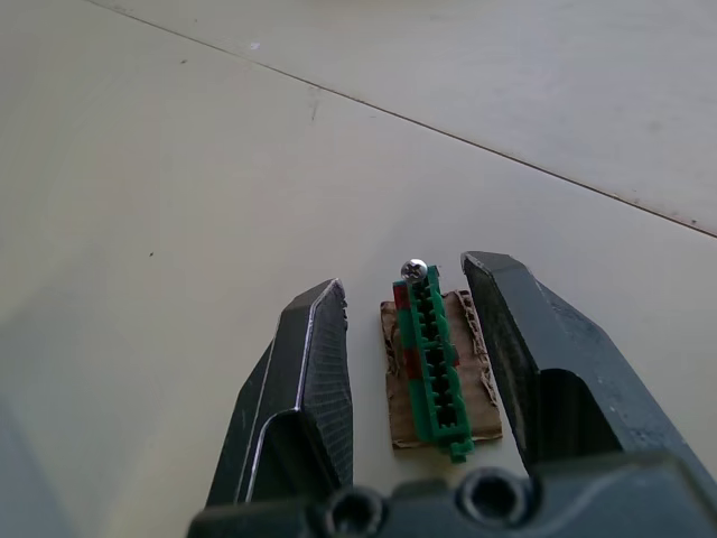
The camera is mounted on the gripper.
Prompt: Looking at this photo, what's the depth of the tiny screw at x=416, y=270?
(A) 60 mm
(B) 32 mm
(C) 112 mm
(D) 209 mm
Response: (C)

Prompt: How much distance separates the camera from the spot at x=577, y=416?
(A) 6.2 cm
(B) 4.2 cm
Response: (A)

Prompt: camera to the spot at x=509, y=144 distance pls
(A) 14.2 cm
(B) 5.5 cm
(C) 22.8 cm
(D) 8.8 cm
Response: (A)

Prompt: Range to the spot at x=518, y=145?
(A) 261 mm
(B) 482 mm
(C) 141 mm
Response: (C)

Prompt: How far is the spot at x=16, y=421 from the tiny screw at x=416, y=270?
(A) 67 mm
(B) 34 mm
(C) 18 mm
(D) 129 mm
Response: (D)

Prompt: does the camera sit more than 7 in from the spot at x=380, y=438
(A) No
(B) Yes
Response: (A)

